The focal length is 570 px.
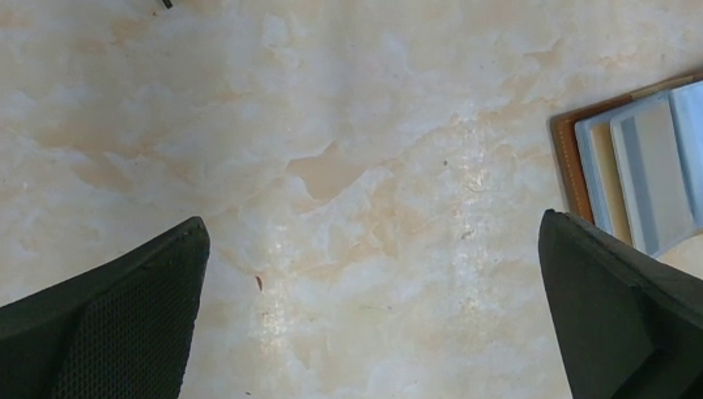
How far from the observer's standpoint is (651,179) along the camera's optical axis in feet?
1.081

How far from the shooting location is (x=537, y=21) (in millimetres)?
320

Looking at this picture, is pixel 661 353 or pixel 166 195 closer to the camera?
pixel 661 353

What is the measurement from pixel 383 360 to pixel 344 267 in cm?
6.1

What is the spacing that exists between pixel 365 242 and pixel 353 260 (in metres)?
0.012

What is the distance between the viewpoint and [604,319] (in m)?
0.105

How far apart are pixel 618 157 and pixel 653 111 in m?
0.040

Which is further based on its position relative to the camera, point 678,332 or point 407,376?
point 407,376

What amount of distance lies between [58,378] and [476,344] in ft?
0.965

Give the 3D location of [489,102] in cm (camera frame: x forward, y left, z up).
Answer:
(32.2, -8.0, 5.6)

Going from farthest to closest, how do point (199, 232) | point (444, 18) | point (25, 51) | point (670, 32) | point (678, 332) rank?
1. point (670, 32)
2. point (444, 18)
3. point (25, 51)
4. point (199, 232)
5. point (678, 332)

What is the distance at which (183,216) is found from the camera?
0.987 feet

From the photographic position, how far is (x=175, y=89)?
0.950 feet

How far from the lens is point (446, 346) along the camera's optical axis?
13.46 inches

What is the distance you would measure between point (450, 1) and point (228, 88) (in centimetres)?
13.2

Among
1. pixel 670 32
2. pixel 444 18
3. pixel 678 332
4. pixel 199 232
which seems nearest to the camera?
pixel 678 332

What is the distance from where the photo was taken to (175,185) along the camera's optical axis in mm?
297

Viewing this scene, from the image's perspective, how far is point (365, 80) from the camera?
30.7 centimetres

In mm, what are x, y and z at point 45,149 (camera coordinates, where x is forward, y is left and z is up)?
(283, 150, 25)

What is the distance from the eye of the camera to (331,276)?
0.321 m

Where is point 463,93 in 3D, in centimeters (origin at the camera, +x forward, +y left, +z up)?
(31.9, -6.4, 6.1)

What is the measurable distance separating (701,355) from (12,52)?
303 millimetres

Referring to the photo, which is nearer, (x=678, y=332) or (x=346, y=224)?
(x=678, y=332)
